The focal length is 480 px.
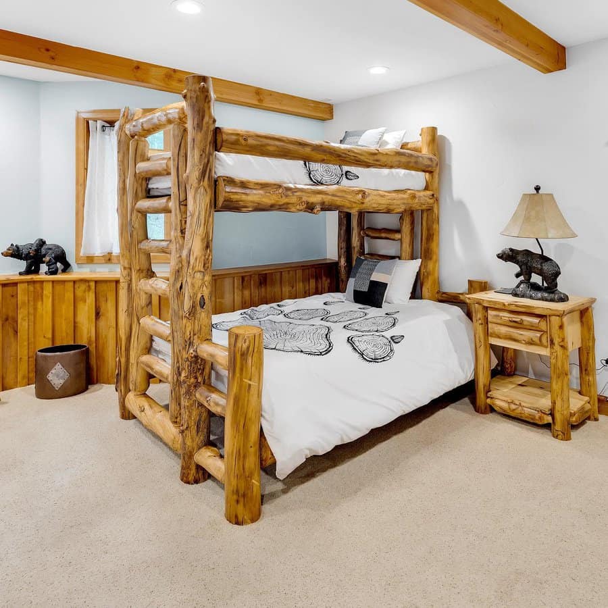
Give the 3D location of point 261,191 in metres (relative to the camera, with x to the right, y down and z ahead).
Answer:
(-0.22, -0.59, 2.53)

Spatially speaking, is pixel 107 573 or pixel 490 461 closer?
pixel 107 573

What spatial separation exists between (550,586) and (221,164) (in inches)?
86.3

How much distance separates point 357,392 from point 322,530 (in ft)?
2.39

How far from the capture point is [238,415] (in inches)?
77.5

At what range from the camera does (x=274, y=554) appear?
181 centimetres

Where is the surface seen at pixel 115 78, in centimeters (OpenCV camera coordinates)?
(-124, -149, 318)

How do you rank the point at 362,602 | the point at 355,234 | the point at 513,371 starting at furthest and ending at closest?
1. the point at 355,234
2. the point at 513,371
3. the point at 362,602

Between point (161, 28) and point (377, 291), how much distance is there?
2.16 meters

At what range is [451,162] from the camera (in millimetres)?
3697

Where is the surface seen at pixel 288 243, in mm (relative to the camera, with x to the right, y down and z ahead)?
(-153, -583, 4637)

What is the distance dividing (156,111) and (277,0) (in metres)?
0.82

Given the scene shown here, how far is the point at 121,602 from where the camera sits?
158cm

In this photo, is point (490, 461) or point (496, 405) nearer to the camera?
point (490, 461)

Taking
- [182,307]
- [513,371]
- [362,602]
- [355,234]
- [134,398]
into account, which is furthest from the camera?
[355,234]

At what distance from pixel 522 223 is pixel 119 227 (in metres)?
2.44

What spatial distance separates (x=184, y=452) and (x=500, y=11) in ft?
8.85

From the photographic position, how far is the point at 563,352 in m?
2.70

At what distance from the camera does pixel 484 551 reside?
182 cm

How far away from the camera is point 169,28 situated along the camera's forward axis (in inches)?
107

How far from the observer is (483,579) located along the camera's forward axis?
1.67 m

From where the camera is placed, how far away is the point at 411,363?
281cm

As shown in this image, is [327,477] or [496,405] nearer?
[327,477]
